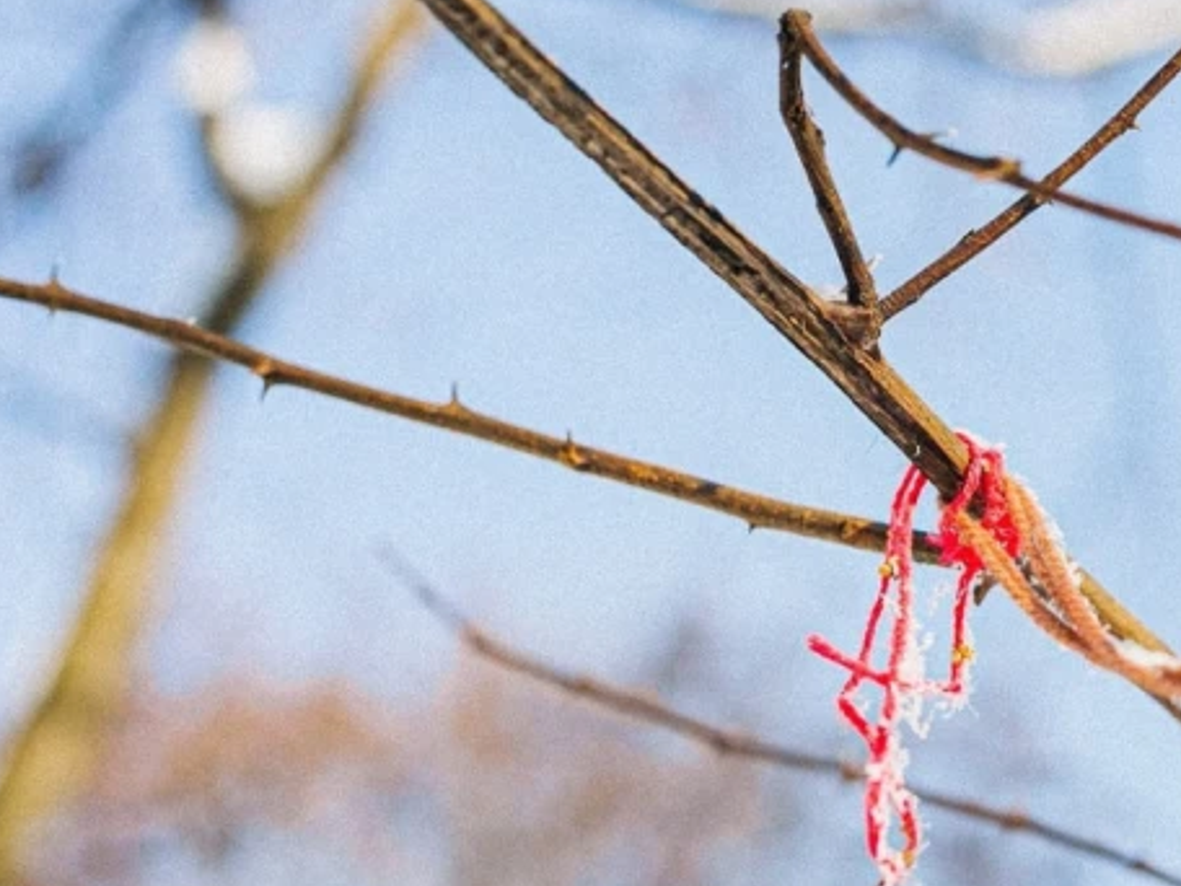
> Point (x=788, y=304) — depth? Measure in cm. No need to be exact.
30 centimeters.
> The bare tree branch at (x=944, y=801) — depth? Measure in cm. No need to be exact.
43 centimeters.
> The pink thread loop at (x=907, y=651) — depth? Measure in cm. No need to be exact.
36 centimeters.
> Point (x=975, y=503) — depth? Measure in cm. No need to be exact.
34 centimeters.
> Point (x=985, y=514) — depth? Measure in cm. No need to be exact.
34 centimeters.
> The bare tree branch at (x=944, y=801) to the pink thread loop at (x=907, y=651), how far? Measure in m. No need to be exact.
0.08 meters.
